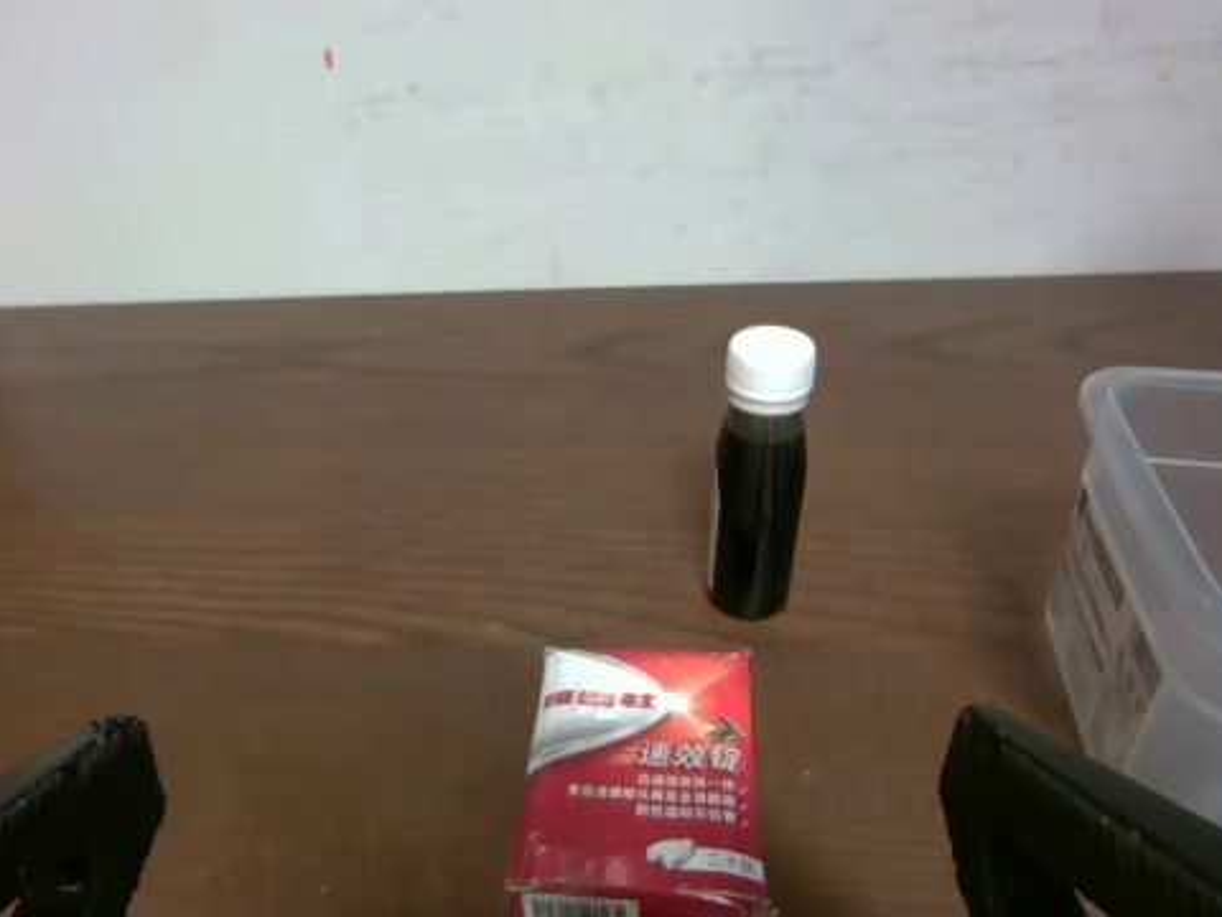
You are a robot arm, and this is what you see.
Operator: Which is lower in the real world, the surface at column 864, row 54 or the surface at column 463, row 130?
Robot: It's the surface at column 463, row 130.
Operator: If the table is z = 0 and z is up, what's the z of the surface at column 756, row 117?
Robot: It's 11.6 cm up.
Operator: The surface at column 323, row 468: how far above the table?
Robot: It's 0.0 cm up.
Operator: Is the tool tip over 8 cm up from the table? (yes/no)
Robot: yes
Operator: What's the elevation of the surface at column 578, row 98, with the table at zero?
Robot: Its height is 13.4 cm.
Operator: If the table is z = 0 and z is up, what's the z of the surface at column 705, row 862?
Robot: It's 3.9 cm up.
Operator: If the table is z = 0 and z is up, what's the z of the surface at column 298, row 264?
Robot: It's 3.0 cm up.
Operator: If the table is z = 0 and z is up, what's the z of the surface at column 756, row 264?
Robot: It's 1.7 cm up.
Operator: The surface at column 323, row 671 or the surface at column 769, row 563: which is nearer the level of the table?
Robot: It's the surface at column 323, row 671.
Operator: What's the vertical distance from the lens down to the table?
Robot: The camera is at 24.7 cm.
